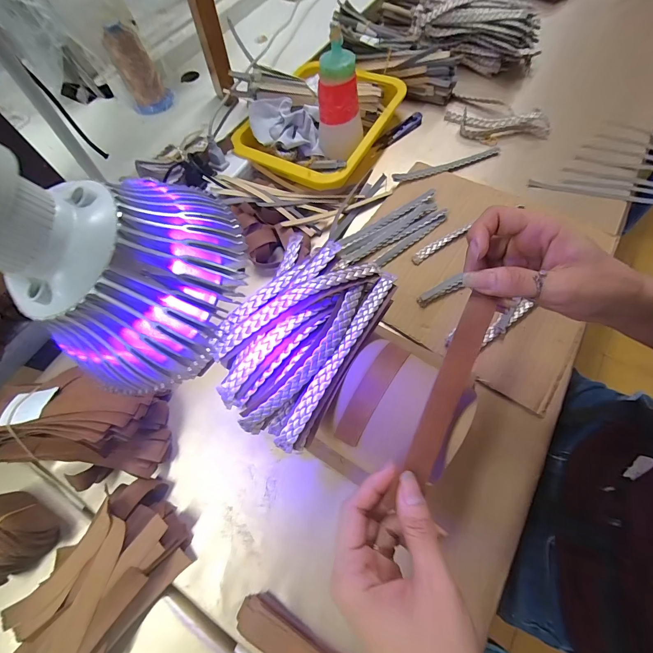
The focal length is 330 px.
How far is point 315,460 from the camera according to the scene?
332 millimetres

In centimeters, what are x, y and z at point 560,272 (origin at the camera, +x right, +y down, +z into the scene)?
(15.7, -3.6, 22.0)

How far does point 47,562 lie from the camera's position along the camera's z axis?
313mm

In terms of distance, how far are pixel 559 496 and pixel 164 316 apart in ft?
1.393

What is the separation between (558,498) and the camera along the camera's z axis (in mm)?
349

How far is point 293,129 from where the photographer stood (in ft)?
1.583

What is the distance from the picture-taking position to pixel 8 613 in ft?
0.869

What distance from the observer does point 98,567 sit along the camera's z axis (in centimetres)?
27.9

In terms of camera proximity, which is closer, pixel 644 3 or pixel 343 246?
pixel 343 246

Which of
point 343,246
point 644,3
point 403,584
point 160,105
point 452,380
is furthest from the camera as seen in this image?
point 644,3

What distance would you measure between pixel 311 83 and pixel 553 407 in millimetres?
535

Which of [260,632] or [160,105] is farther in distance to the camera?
[160,105]

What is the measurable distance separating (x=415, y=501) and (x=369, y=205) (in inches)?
15.21

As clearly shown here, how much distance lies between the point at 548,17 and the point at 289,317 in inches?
32.15

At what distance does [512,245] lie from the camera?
0.801 feet

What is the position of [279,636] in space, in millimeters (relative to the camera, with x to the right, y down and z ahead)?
(-39, 256, 271)

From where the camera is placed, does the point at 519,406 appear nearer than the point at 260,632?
No

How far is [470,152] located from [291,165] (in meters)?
0.274

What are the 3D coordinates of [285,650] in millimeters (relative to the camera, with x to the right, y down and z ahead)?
(-34, 264, 267)

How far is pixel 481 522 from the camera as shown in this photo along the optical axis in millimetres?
313

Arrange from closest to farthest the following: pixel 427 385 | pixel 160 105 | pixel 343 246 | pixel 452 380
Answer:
1. pixel 452 380
2. pixel 427 385
3. pixel 343 246
4. pixel 160 105

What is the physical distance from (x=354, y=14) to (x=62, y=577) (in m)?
0.893

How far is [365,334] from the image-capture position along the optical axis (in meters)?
0.264
